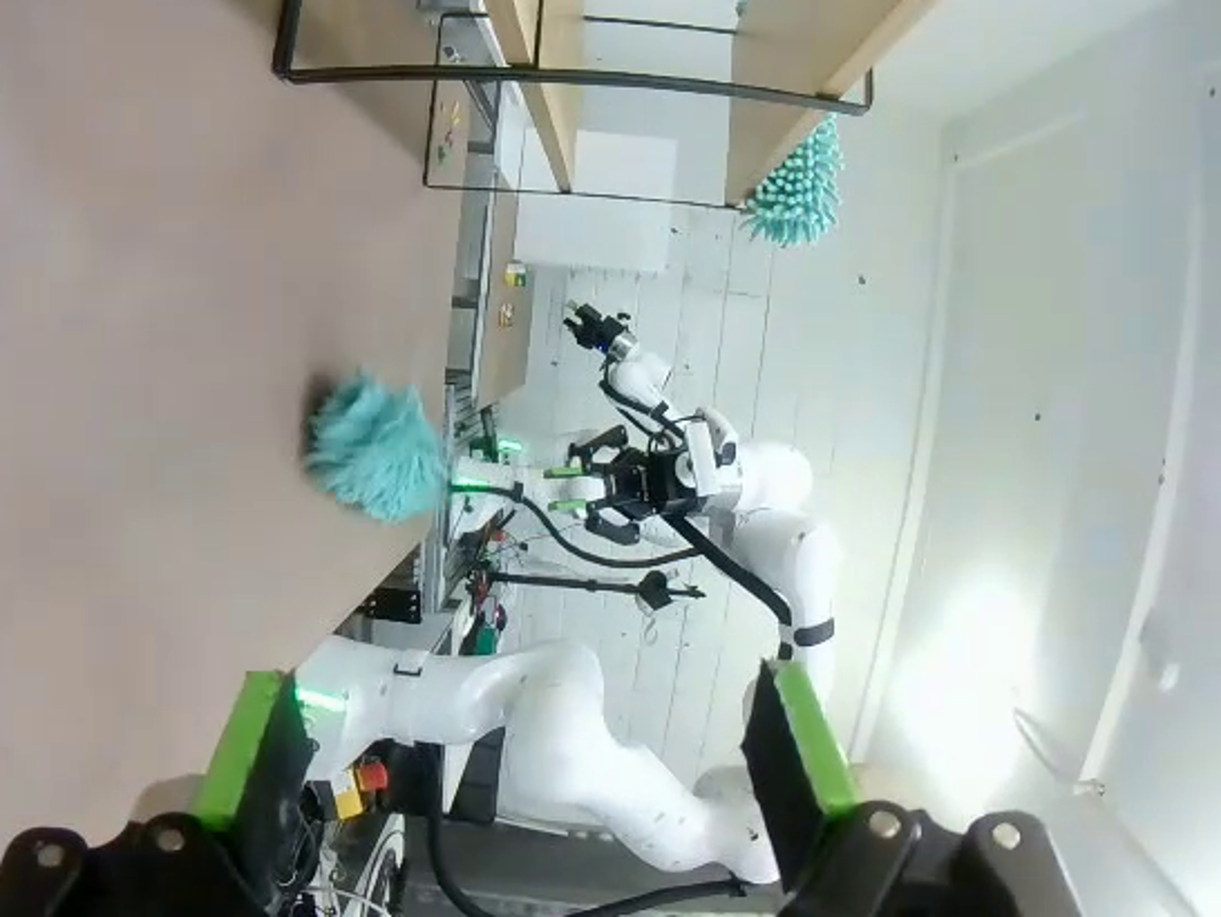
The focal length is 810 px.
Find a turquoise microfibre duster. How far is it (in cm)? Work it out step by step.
Location: (376, 461)
Edges: (362, 510), (396, 392)
Size in pixels = √((396 − 362)² + (510 − 392)²) = 123 px
True size ≈ 10.5 cm
Depth = focal length × true size / size in pixels = 810 × 10.5 / 123 = 69.1 cm
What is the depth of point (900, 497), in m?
2.85
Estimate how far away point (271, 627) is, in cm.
55.2
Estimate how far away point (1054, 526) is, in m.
2.06
